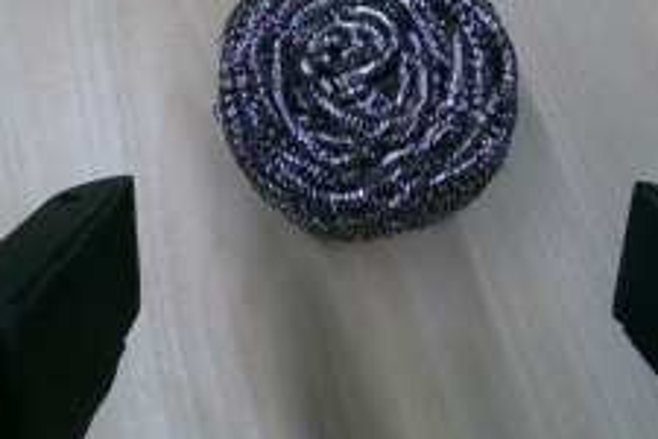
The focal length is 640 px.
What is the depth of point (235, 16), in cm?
12.4
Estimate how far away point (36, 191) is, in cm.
15.2
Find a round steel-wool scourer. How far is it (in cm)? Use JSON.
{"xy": [369, 95], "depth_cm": 11.2}
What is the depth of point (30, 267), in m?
0.070
